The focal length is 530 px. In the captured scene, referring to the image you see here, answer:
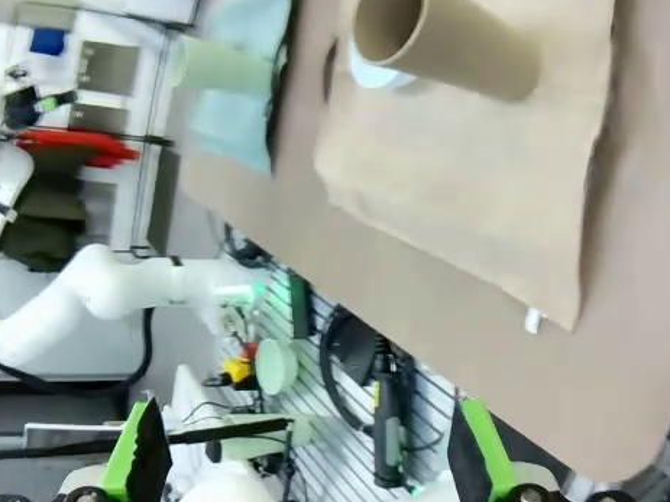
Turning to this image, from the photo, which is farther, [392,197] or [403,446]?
[403,446]

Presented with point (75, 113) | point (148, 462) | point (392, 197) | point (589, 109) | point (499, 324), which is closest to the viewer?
point (148, 462)

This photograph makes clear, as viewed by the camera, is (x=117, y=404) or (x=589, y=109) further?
(x=117, y=404)

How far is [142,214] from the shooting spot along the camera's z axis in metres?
4.482

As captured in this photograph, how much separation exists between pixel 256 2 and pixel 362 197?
0.506 m

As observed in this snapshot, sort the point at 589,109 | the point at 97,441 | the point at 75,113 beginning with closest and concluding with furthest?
the point at 589,109 < the point at 97,441 < the point at 75,113

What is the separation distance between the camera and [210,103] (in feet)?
3.447

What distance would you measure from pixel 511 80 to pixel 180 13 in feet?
13.928

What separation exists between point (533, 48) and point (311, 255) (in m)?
0.426

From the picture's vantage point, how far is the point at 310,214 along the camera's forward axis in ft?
2.473

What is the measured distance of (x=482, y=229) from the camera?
0.477m

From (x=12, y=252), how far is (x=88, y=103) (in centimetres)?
139.3

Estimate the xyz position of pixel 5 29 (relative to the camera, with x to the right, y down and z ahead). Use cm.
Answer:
(-261.0, -180.8, 336.1)

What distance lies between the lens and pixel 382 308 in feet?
2.023

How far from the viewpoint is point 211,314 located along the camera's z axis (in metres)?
1.170

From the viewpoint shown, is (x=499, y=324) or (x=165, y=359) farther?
(x=165, y=359)

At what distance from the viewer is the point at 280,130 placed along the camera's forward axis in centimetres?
83.8

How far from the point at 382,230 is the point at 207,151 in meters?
0.605

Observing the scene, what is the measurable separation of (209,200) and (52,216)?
3359 millimetres

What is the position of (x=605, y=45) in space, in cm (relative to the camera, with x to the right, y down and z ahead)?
(22.3, -16.8, 36.9)

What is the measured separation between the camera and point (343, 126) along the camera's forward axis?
26.00 inches

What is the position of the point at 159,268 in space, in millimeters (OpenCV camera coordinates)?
(-371, 36, 1073)

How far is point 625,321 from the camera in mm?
370
